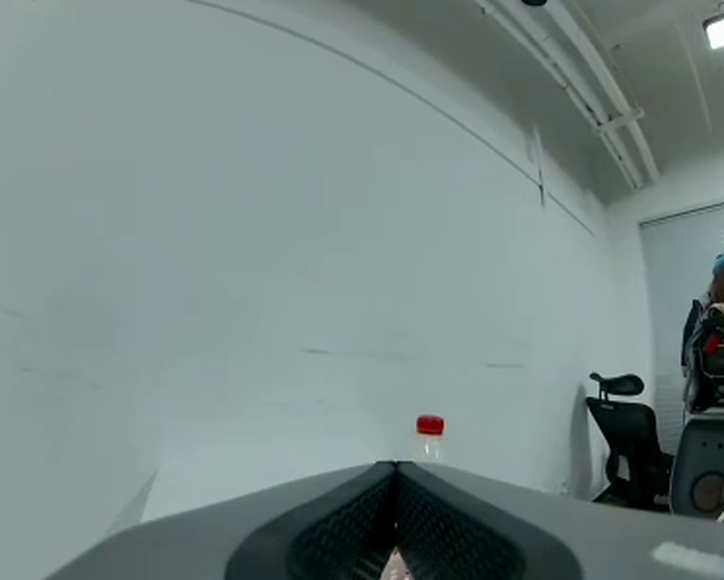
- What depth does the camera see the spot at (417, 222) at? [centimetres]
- About 96.3 cm
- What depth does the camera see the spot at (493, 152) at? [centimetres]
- About 129.0 cm
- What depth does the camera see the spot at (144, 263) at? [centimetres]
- About 57.5 cm
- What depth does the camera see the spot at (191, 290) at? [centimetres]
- About 61.4 cm
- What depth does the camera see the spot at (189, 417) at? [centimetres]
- About 55.7 cm
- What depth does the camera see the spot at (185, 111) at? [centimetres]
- About 66.4 cm
